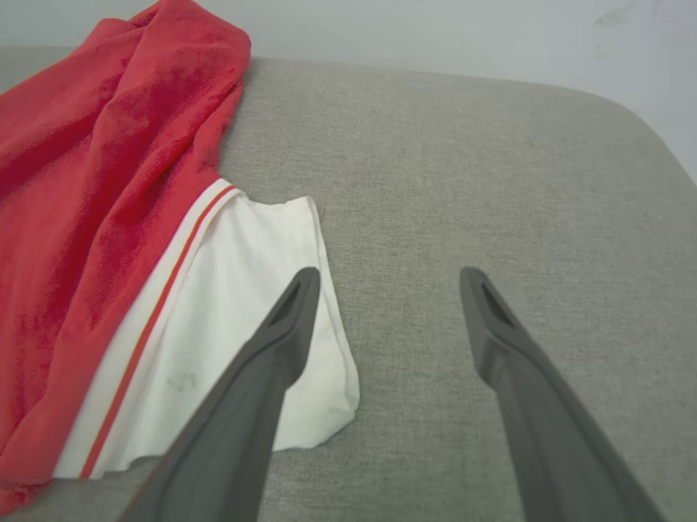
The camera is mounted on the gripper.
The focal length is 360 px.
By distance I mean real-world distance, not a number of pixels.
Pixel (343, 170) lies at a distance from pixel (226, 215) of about nine centimetres.
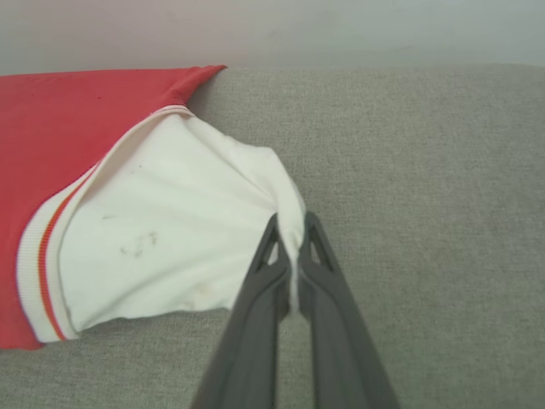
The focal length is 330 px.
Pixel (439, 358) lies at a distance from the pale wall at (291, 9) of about thirty-nine centimetres.
